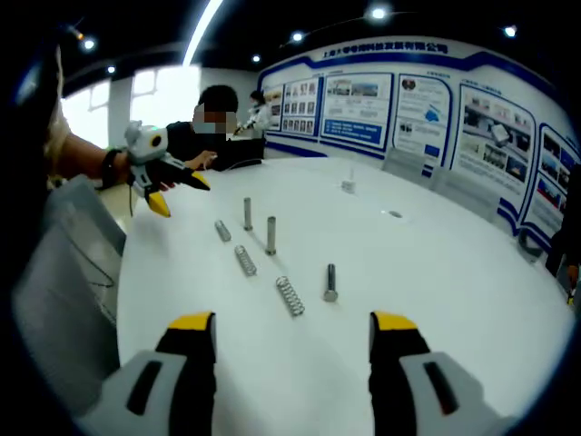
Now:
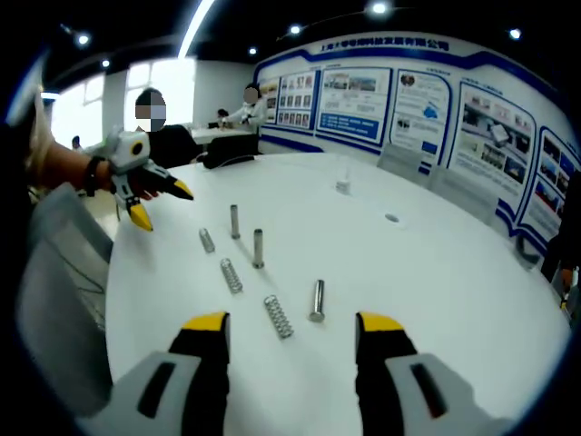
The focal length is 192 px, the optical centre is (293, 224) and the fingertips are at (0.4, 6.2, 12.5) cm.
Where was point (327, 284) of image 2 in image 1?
[338, 268]
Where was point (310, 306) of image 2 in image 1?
[323, 287]
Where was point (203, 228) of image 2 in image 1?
[219, 220]
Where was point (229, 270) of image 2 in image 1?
[243, 256]
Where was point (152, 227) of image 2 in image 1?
[169, 213]
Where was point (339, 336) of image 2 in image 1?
[351, 315]
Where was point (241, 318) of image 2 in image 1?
[254, 299]
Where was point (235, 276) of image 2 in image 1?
[249, 261]
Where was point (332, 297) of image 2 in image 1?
[342, 280]
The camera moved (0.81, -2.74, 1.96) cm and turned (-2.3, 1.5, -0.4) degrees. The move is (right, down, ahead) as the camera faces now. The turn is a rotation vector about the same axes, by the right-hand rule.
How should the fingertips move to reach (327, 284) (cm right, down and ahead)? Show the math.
In image 1: (338, 268)
Lens distortion: small
Corrected for the turn = (338, 268) rotated by (2.3, -1.5, 0.4) degrees = (332, 260)
Disparity in y = 260 - 284 = -24 px
Pixels from centre = 260 - 224 = 36 px
Depth = (focal length * move down - pixels from centre * move ahead) / disparity = (192 * (-2.74) - 36 * 1.96) / (-24) = (-526.08 - 70.56) / (-24) = -596.64 / (-24) = 24.9 cm
Right of the camera: about 4.6 cm
Down from the camera: about 8.1 cm
Offset = (right, down, depth) - fingertips = (4.6, 8.1, 24.9) - (0.4, 6.2, 12.5) = (4.2, 1.9, 12.4) cm
Would closing now pinch that exact spot? no
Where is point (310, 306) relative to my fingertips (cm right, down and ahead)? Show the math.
In image 1: (323, 287)
Lens distortion: too large to triangulate
Depth: about 21.3 cm
Right of the camera: about 2.1 cm
Down from the camera: about 9.7 cm
Offset = (right, down, depth) - fingertips = (2.1, 9.7, 21.3) - (0.4, 6.2, 12.5) = (1.7, 3.5, 8.8) cm
Would closing now pinch that exact spot? no
